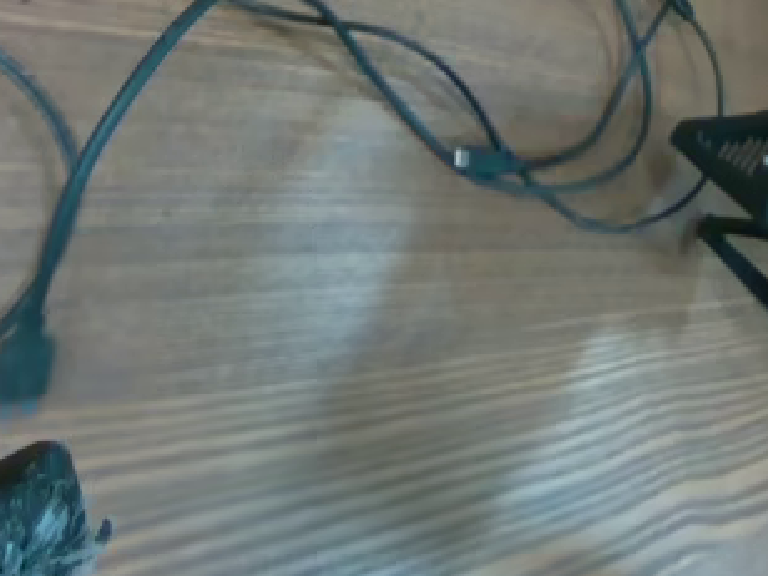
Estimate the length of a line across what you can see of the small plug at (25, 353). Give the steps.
Physical size ~ 3.2 cm
Opposite edges: (19, 414), (30, 310)
Apparent size = sqrt((30 - 19)**2 + (414 - 310)**2) = 105 px
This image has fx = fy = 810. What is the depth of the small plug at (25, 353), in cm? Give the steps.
Depth = focal length * physical size / apparent size = 810 * 3.2 / 105 = 24.7 cm
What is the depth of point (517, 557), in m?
0.377
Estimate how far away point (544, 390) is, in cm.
39.8
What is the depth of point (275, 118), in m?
0.311
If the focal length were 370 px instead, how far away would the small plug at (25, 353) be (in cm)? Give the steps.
Depth = focal length * physical size / apparent size = 370 * 3.2 / 105 = 11.3 cm
